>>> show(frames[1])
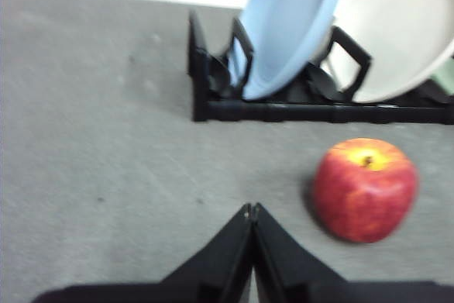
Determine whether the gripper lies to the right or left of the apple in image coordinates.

left

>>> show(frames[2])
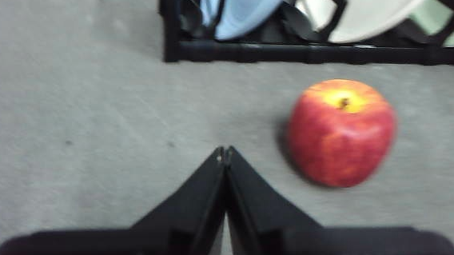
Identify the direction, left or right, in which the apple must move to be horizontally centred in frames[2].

left

